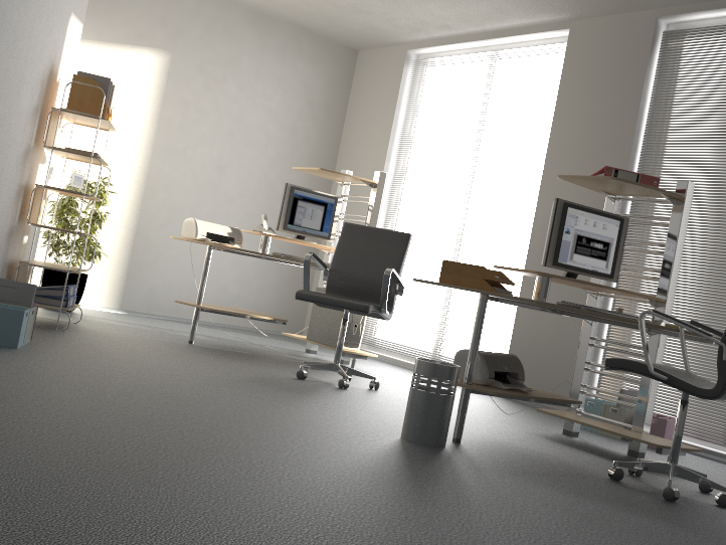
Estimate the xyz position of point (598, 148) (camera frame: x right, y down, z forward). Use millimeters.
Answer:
(1739, -916, 6494)

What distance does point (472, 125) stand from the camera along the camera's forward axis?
25.9 feet

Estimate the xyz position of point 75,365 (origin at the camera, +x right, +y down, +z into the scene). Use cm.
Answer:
(-139, 45, 440)

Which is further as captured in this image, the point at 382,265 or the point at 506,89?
the point at 506,89

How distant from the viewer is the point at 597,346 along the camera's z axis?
5223 mm

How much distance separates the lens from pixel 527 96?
7.23 meters

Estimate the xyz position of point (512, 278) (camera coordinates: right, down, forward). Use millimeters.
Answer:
(1190, 44, 7056)

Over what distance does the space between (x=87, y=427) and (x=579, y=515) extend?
1723mm

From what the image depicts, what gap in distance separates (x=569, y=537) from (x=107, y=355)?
3.04 m

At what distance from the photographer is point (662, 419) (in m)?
5.41

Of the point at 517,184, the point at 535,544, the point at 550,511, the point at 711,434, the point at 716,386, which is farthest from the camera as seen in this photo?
the point at 517,184

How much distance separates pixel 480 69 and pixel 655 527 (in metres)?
5.32

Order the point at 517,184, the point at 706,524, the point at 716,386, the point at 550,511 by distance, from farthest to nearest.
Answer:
the point at 517,184, the point at 716,386, the point at 706,524, the point at 550,511

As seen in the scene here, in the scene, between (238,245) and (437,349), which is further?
(437,349)

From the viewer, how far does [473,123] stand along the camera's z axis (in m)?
7.88

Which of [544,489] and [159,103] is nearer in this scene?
[544,489]

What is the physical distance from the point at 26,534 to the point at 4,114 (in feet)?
11.3

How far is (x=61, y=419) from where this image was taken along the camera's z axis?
312cm

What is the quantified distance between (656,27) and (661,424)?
2843mm

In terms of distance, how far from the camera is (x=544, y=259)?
15.6ft

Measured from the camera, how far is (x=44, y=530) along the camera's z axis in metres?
1.97

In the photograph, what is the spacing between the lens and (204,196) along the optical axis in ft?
27.2

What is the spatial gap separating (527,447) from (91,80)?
12.0ft
